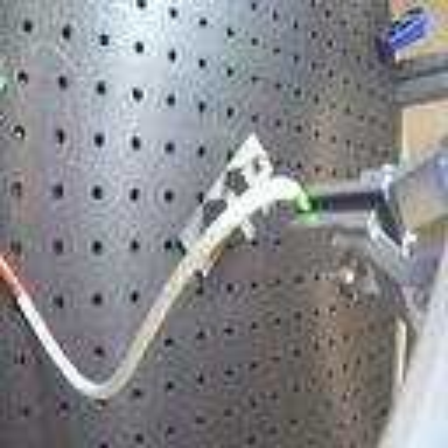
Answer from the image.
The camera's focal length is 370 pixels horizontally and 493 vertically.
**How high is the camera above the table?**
Roughly 0.218 m.

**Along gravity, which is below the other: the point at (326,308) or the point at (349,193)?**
The point at (326,308).

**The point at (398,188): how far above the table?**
Roughly 0.160 m.

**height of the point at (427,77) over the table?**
Roughly 0.043 m.

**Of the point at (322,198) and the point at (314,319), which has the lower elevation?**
The point at (314,319).

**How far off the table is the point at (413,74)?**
Roughly 0.025 m.

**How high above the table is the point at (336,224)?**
Roughly 0.147 m.

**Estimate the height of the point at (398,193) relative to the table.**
Roughly 0.160 m.

